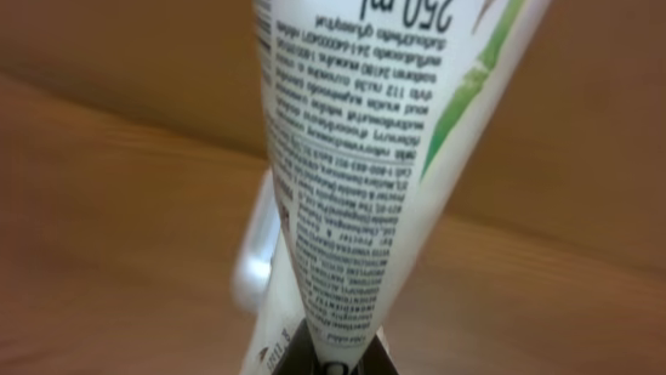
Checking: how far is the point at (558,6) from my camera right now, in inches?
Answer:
10
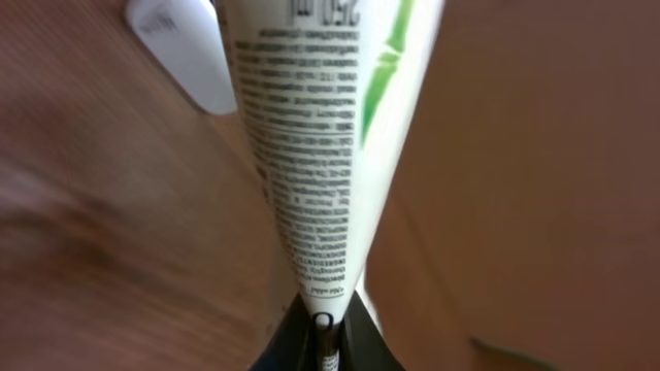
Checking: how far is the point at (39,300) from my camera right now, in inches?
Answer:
7
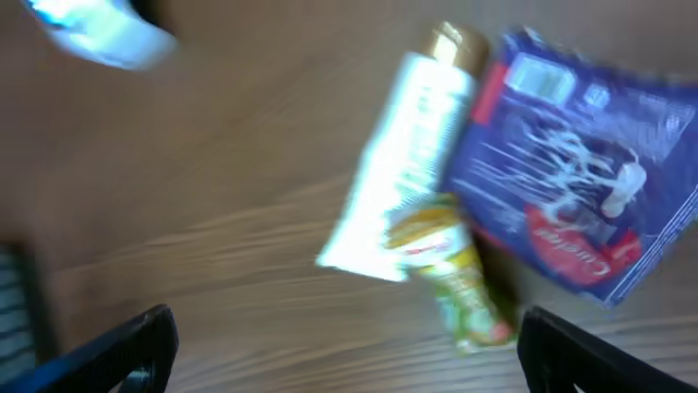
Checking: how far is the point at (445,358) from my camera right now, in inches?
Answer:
13
